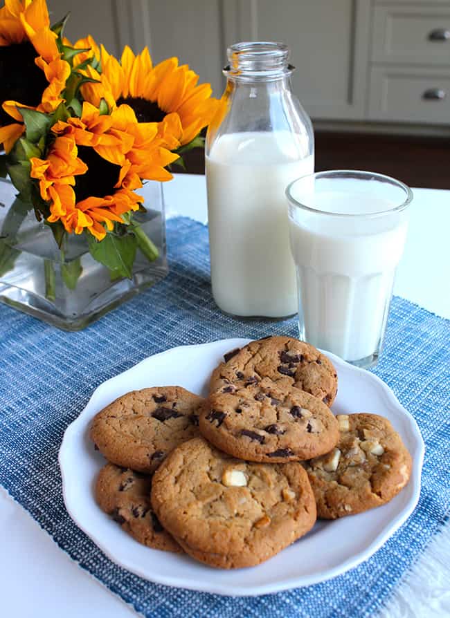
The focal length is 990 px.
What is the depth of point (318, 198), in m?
0.72
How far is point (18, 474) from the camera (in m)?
0.62
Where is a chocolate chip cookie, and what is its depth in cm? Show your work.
Pixel: (230, 505)
Opposite edges: (151, 489), (313, 522)
Apparent span = √((313 − 151)² + (522 − 489)²) = 165 px
True span ≈ 9.1 cm
Distance from the camera = focal length × true span ÷ apparent span = 990 × 9.1 ÷ 165 = 54.6 cm
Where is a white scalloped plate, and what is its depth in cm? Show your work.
Pixel: (289, 563)
Opposite edges: (62, 469), (417, 502)
Apparent span = √((417 − 62)² + (502 − 469)²) = 357 px
True span ≈ 19.8 cm
Distance from the camera = focal length × true span ÷ apparent span = 990 × 19.8 ÷ 357 = 54.9 cm
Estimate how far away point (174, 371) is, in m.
0.67
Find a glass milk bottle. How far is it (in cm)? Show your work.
Pixel: (255, 183)
Opposite edges: (249, 316), (262, 42)
Apparent span = √((262 − 249)² + (316 − 42)²) = 274 px
True span ≈ 20.4 cm
Distance from the camera = focal length × true span ÷ apparent span = 990 × 20.4 ÷ 274 = 73.7 cm
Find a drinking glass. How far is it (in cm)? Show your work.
Pixel: (347, 257)
Opposite edges: (344, 359), (348, 170)
Apparent span = √((348 − 344)² + (359 − 170)²) = 189 px
True span ≈ 13.6 cm
Distance from the camera = focal length × true span ÷ apparent span = 990 × 13.6 ÷ 189 = 71.2 cm
